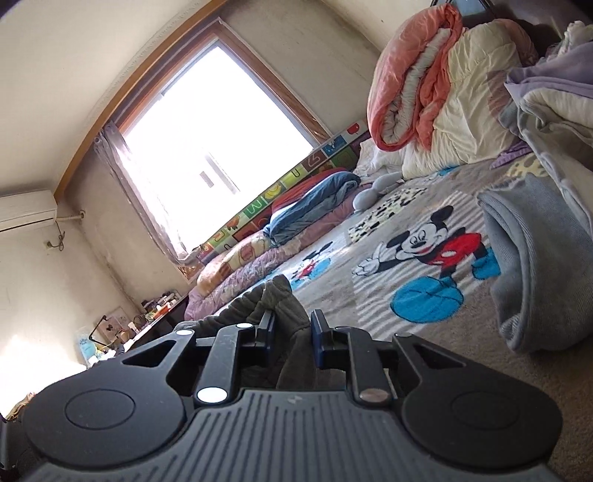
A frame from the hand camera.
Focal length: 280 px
I want to know how far the cartoon-mouse sheet at pixel x=426, y=260 is from the camera. Tell me briefly.
=> The cartoon-mouse sheet at pixel x=426, y=260 appears at a camera distance of 0.38 m.
